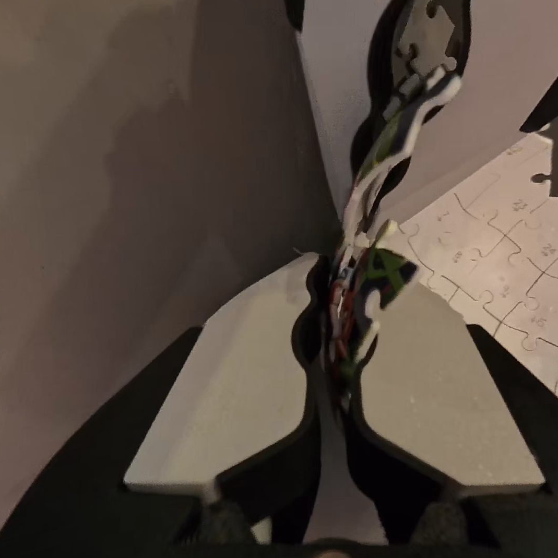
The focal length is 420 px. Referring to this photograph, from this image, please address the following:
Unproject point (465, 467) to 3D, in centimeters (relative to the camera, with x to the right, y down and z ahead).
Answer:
(2.9, 2.9, 6.1)

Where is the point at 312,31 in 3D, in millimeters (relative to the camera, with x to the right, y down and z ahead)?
(9, -59, 102)

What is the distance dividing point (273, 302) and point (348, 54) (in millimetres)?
63

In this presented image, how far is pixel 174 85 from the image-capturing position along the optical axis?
135 millimetres

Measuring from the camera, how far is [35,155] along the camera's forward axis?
0.407 feet

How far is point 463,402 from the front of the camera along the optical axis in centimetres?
7.1

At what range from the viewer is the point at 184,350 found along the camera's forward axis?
0.298 ft

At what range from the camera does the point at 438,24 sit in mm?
169

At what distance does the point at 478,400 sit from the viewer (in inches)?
2.80

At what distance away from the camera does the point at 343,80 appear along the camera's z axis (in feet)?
0.350

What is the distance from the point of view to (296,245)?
164 mm

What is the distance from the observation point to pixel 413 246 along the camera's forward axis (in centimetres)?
16.2

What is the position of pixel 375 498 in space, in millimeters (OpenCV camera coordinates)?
(18, 40, 73)
